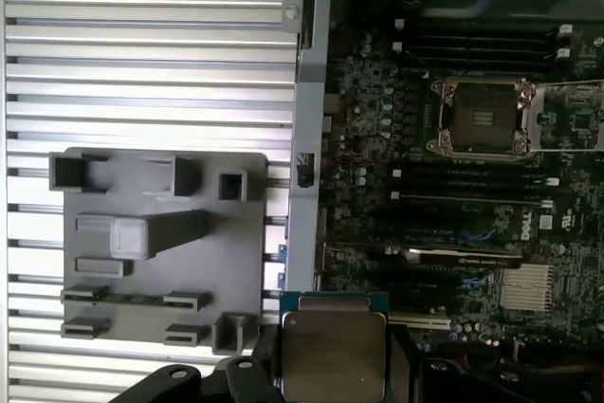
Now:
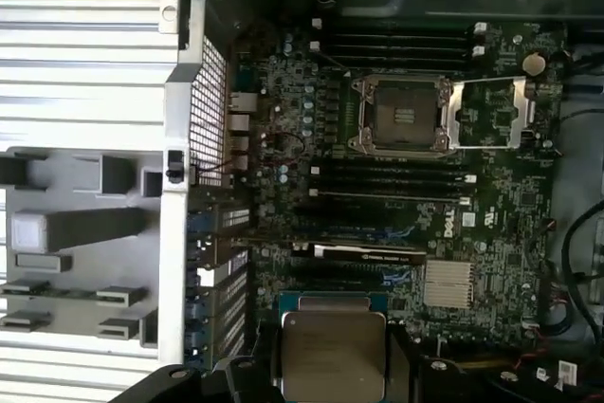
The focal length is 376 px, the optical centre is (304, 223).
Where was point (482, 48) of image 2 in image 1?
[567, 51]
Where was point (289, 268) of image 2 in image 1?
[365, 272]
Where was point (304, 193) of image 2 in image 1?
[381, 196]
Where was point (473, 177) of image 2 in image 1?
[556, 180]
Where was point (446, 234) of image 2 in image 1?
[523, 237]
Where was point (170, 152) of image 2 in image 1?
[302, 155]
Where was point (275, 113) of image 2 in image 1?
[353, 114]
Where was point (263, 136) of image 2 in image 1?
[342, 137]
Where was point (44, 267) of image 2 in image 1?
[105, 272]
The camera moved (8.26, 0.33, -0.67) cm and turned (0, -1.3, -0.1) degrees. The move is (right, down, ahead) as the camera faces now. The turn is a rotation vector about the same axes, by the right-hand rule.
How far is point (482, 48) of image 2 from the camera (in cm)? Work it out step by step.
Same point in image 1: (567, 51)
Lens distortion: small
With the camera's turn undone = (567, 51) rotated by (0, 1.3, 0.1) degrees = (580, 49)
Parallax in x = 580 - 482 = 98 px
Pixels from centre = 580 - 304 = 276 px
Depth = (focal length * move right - pixels from centre * move ahead) / parallax = (376 * 8.26 - 276 * (-0.67)) / 98 = (3105.76 - (-184.92)) / 98 = 3290.68 / 98 = 33.6 cm
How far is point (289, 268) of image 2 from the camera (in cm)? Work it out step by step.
Same point in image 1: (365, 272)
Lens distortion: small
With the camera's turn undone = (365, 272) rotated by (0, 1.3, 0.1) degrees = (374, 272)
Parallax in x = 374 - 289 = 85 px
Pixels from centre = 374 - 304 = 70 px
Depth = (focal length * move right - pixels from centre * move ahead) / parallax = (376 * 8.26 - 70 * (-0.67)) / 85 = (3105.76 - (-46.9)) / 85 = 3152.66 / 85 = 37.1 cm
